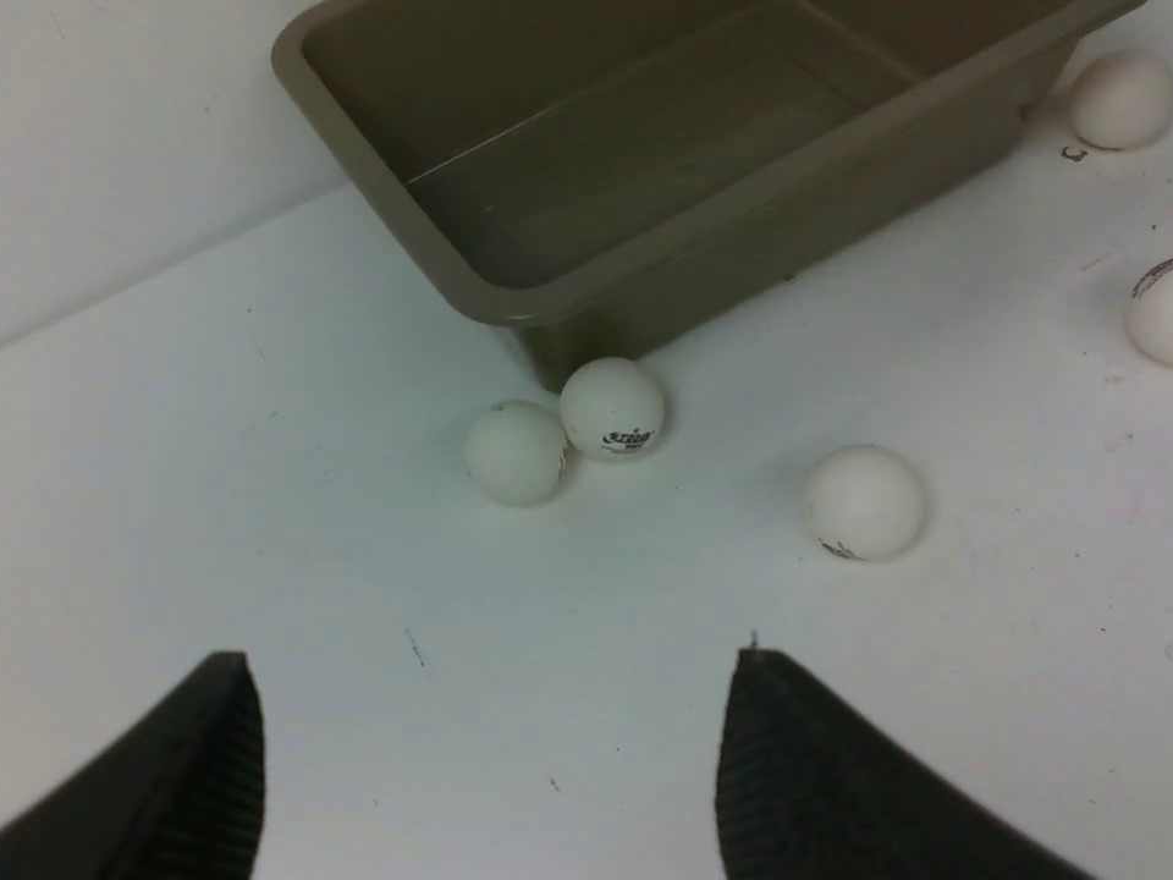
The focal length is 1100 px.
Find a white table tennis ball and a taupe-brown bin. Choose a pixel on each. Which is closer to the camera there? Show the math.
White table tennis ball: pixel (610, 401), depth ~ 40.2 cm
Taupe-brown bin: pixel (615, 157), depth ~ 53.6 cm
Compare the depths: 40.2 < 53.6
Closer to the camera: white table tennis ball
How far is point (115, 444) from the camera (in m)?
0.484
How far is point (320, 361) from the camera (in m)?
0.493
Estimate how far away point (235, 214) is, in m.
0.543
